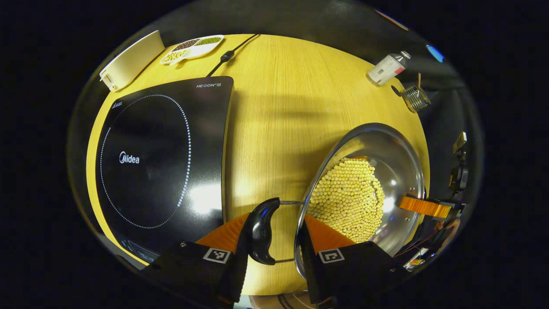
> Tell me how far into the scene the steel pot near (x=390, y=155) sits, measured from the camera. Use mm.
169 mm
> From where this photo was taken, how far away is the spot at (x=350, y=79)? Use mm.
253 mm
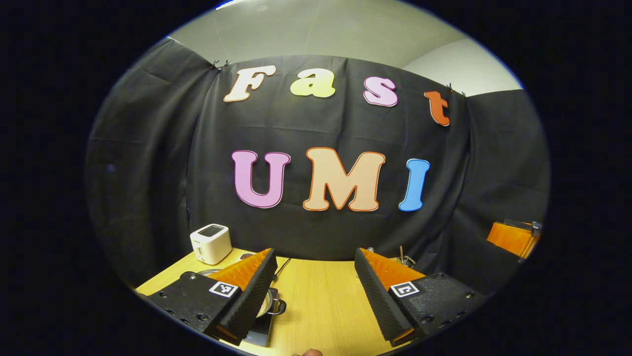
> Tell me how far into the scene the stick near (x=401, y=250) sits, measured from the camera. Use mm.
677 mm
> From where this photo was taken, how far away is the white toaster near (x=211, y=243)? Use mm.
518 mm
